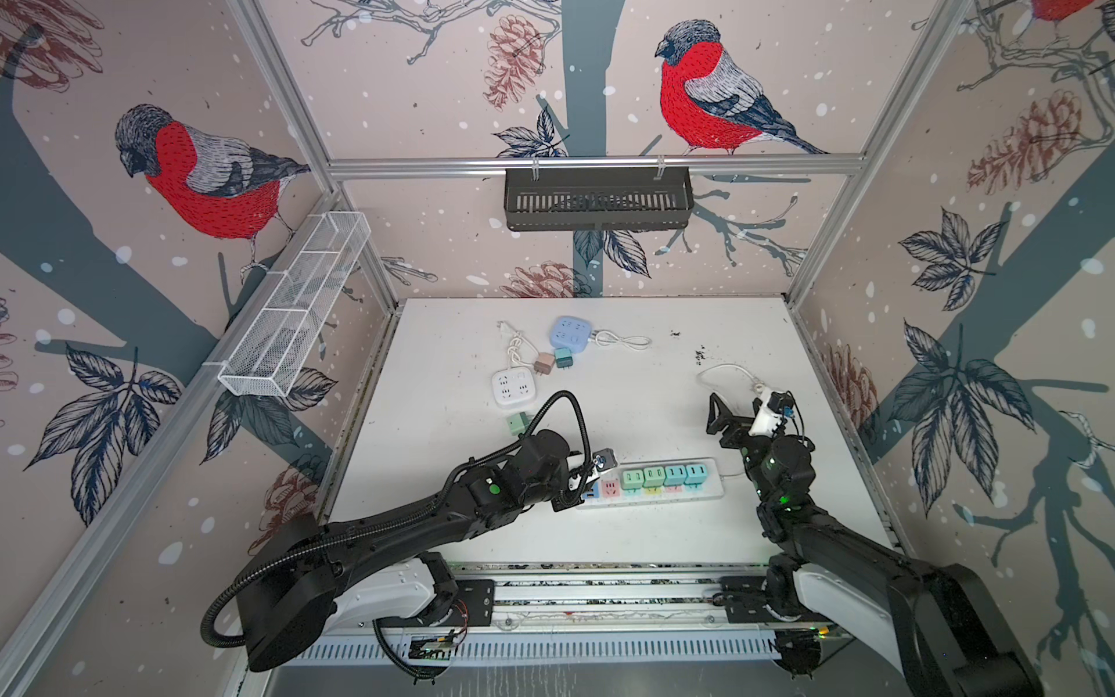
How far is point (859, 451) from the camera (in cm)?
98.6
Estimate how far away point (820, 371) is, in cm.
113.1
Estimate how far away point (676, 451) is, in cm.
93.9
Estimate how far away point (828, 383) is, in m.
1.103
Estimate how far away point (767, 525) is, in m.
0.661
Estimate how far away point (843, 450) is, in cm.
93.8
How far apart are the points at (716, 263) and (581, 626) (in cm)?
93.6
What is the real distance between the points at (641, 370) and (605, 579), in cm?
47.9
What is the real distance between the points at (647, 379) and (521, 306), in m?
0.432
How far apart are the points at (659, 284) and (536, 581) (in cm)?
82.8
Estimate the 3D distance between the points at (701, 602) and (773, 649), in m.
0.126
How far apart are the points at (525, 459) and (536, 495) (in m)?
0.078
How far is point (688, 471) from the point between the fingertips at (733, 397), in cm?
17.3
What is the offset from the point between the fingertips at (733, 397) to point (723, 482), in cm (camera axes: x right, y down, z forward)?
-1.2, 17.8, 2.4
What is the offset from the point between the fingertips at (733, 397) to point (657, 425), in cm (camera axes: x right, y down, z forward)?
-12.7, 8.4, 13.2
